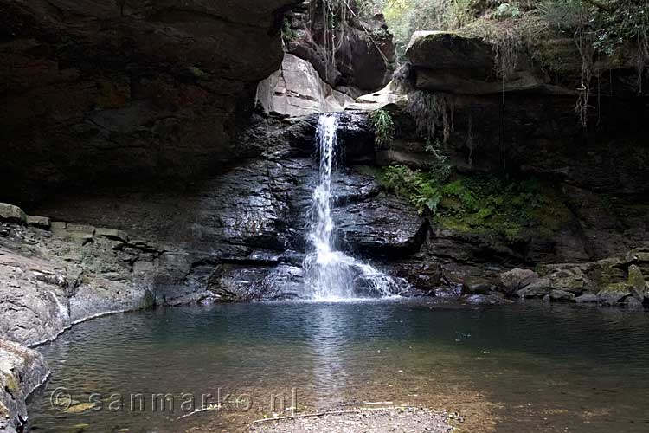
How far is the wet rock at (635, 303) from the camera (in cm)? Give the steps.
Edges: (623, 303), (644, 306)
Real span ≈ 36.5 cm
Apparent span = √((644 - 623)² + (306 - 303)²) = 21 px
Focal length ≈ 490 px
Depth = focal length · real span / apparent span = 490 · 36.5 / 21 = 851.7 cm
